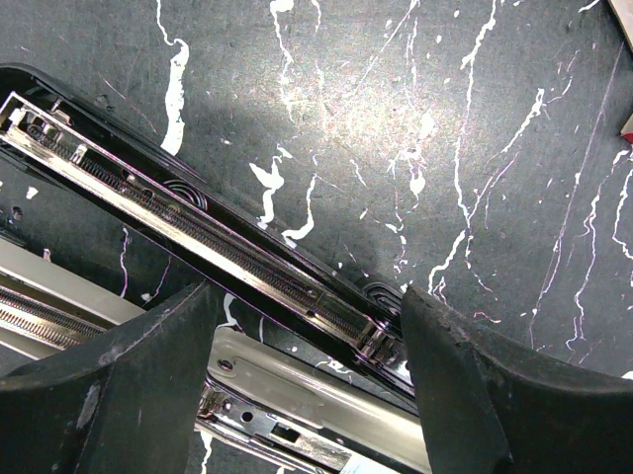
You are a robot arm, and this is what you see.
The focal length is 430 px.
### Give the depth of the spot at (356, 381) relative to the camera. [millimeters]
182 mm

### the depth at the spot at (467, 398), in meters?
0.085 m

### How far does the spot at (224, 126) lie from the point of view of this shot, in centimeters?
15.0 cm

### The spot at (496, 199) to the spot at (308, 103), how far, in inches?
3.3 in

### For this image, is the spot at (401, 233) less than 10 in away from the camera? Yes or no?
Yes

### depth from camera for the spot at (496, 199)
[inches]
6.8 in

